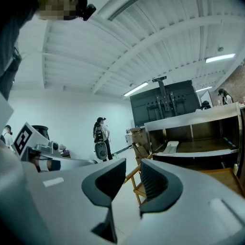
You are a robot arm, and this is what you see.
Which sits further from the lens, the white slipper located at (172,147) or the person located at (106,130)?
the person
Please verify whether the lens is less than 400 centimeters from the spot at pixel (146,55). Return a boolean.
true
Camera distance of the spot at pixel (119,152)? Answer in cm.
296.4 centimeters
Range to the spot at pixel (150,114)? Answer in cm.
113.1 centimeters
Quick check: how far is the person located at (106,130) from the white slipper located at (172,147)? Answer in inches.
67.5 inches
